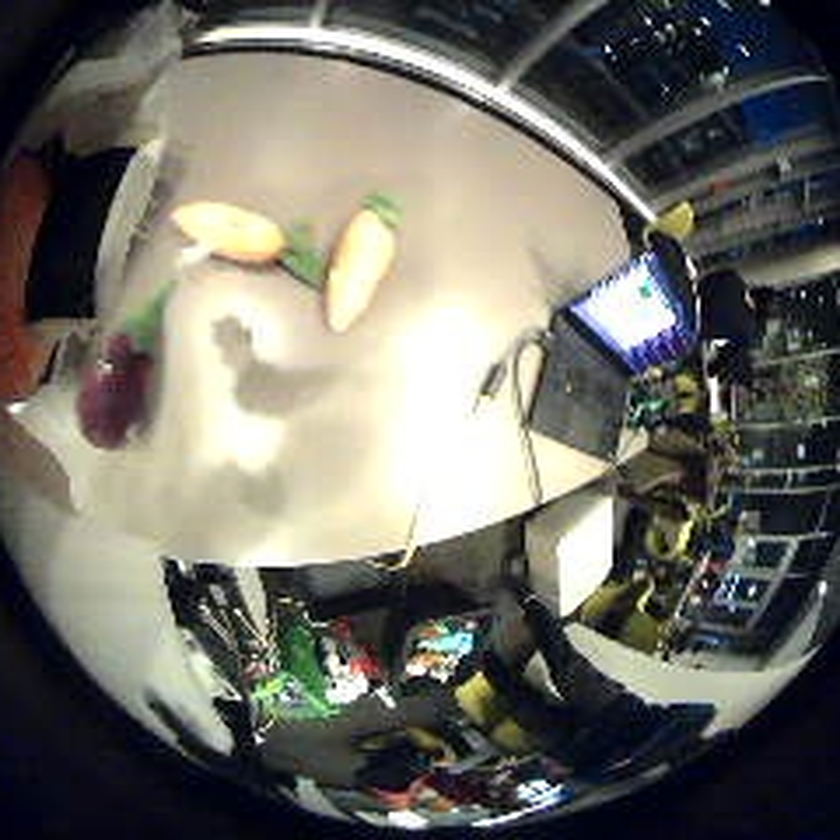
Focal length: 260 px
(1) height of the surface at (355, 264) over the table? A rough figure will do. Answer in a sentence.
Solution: The surface at (355, 264) is 5 centimeters above the table.
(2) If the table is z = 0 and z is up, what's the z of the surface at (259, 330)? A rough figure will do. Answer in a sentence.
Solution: The surface at (259, 330) is 0 centimeters above the table.
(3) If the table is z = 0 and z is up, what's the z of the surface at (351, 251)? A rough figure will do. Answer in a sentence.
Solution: The surface at (351, 251) is 5 centimeters above the table.
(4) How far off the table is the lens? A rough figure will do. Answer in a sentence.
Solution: The camera is 35 centimeters above the table.
